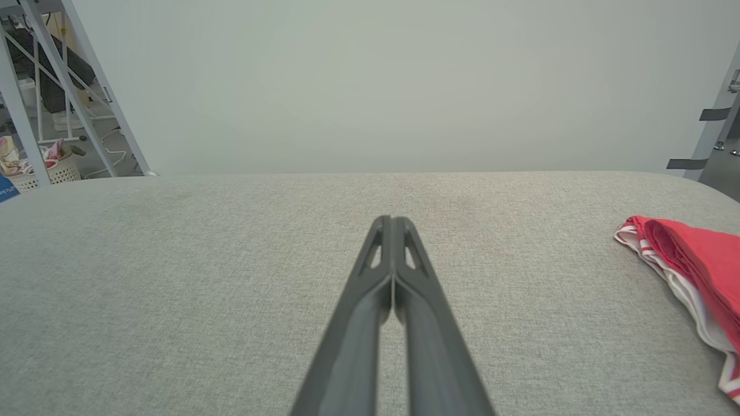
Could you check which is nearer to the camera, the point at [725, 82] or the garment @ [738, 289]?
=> the garment @ [738, 289]
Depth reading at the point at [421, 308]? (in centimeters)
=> 7.2 centimetres
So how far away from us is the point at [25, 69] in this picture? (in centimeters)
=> 202.1 centimetres
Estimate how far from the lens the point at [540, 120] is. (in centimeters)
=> 58.0 centimetres
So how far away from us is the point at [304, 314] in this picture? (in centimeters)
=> 26.0 centimetres
